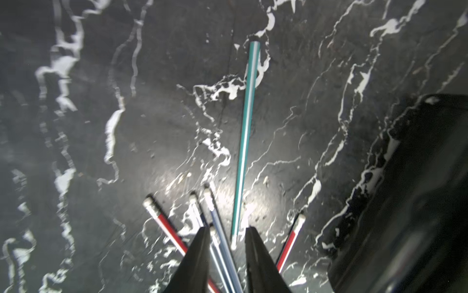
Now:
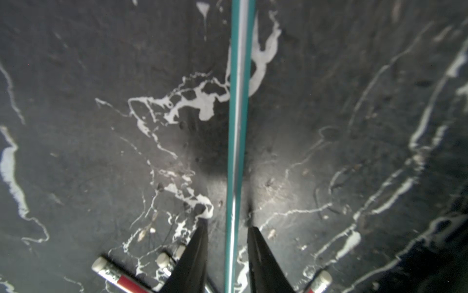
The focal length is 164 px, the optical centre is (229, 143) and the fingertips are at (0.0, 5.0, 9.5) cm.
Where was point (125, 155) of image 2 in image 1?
[184, 118]
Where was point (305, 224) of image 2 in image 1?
[286, 172]
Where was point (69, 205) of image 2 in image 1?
[140, 152]
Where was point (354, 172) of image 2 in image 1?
[311, 135]
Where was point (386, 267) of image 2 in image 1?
[341, 213]
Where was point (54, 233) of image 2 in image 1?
[122, 175]
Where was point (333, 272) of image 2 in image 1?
[307, 216]
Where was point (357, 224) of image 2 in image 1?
[317, 173]
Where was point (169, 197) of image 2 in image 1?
[204, 148]
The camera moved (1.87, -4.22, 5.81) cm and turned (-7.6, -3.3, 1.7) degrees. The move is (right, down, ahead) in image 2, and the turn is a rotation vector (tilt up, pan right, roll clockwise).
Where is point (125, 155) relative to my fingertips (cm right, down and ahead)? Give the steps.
In image 1: (184, 118)
Lens distortion: small
Corrected for the turn = (184, 118) rotated by (7.6, 3.3, -1.7) degrees = (192, 97)
Parallax in x = 192 - 125 = 67 px
Pixels from centre = 192 - 229 = -37 px
Depth = (focal length * move right - pixels from centre * move ahead) / parallax = (164 * 1.87 - (-37) * 5.81) / 67 = (306.68 - (-214.97)) / 67 = 521.65 / 67 = 7.8 cm
Right of the camera = (x - centre x) * depth / focal length = (125 - 229) * 7.8 / 164 = -4.9 cm
Down from the camera = (y - centre y) * depth / focal length = (155 - 143) * 7.8 / 164 = 0.6 cm
From the fingertips = (right, down, depth) - fingertips = (-4.9, 0.6, 7.8) - (0.0, 5.0, 9.5) = (-4.9, -4.4, -1.7) cm
Would the fingertips close on that exact spot? no
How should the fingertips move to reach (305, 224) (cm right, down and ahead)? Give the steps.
In image 1: (286, 172)
Lens distortion: small
Corrected for the turn = (286, 172) rotated by (7.6, 3.3, -1.7) degrees = (296, 148)
Parallax in y = 148 - 224 = -76 px
Pixels from centre = 148 - 143 = 5 px
Depth = (focal length * move down - pixels from centre * move ahead) / parallax = (164 * (-4.22) - 5 * 5.81) / (-76) = (-692.08 - 29.05) / (-76) = -721.13 / (-76) = 9.5 cm
Right of the camera: about 4.4 cm
Down from the camera: about 4.4 cm
From the fingertips = (right, down, depth) - fingertips = (4.4, 4.4, 9.5) - (0.0, 5.0, 9.5) = (4.4, -0.6, 0.0) cm
Would the fingertips close on that exact spot? maybe
